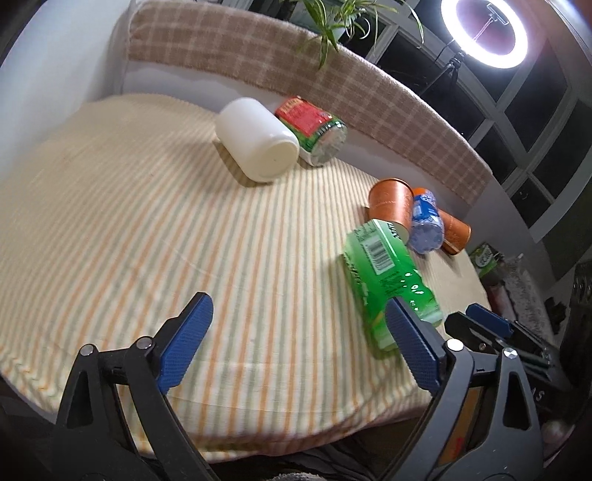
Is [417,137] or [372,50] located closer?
[417,137]

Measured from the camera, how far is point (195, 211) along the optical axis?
0.644ft

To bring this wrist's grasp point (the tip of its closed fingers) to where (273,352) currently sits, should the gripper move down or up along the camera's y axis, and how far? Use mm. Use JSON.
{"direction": "down", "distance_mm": 50}

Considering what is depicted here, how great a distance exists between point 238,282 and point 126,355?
0.118 metres

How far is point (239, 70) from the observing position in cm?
31.5

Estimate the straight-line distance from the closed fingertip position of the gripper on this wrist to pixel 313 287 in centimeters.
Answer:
7.5

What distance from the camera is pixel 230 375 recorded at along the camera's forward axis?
0.406ft

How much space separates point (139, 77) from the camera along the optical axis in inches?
11.33

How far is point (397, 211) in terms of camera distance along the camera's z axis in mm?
261

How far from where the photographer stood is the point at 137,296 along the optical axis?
0.127m

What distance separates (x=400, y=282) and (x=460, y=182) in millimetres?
491

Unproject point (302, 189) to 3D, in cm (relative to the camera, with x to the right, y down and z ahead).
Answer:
(0.8, -5.8, 29.3)

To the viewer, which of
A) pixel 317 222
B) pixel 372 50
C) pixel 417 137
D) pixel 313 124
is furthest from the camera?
pixel 372 50

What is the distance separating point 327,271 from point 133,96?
431 millimetres

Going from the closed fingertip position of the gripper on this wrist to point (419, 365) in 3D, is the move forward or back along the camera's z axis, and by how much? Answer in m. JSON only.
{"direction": "back", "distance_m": 0.061}

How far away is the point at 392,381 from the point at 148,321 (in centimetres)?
21.0

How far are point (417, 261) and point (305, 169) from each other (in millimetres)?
224

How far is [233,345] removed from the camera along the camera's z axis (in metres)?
0.139

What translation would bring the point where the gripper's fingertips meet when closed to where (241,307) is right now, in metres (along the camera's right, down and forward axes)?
(-0.041, 0.020, 0.030)

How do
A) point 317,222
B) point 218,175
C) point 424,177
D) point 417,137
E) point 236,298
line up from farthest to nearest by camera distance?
point 424,177 → point 417,137 → point 317,222 → point 218,175 → point 236,298

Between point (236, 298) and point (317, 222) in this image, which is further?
point (317, 222)

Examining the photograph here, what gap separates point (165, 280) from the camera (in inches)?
5.71

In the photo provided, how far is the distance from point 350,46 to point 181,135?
1.051 metres

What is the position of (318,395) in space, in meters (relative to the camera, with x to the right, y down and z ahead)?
(0.016, 0.119, 0.137)

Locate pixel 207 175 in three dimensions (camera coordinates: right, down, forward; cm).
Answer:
(-9.8, -6.4, 23.1)

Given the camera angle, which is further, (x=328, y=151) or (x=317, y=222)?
(x=328, y=151)

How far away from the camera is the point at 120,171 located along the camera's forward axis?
0.581ft
